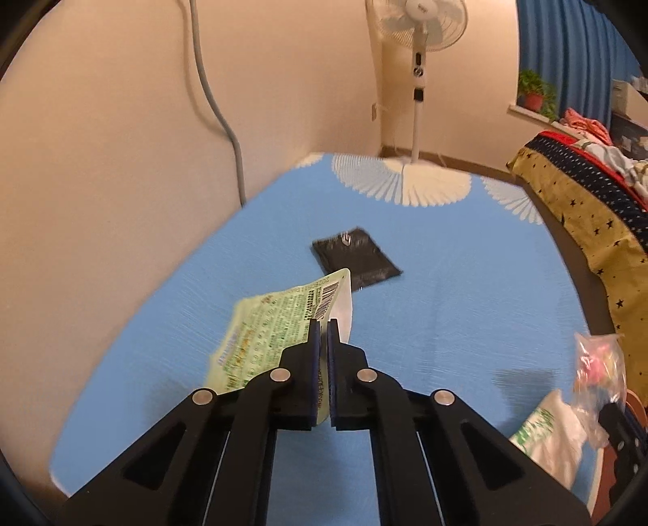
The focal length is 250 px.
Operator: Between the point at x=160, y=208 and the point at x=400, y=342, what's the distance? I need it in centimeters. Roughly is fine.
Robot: about 26 cm
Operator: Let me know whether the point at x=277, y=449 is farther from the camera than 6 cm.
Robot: yes
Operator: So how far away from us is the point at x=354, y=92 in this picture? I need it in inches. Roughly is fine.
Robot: about 27 in
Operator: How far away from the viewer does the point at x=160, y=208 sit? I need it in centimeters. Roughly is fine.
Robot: about 21 cm
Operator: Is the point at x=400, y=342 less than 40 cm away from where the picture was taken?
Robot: yes
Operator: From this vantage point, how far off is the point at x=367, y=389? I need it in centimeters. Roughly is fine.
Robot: about 7 cm
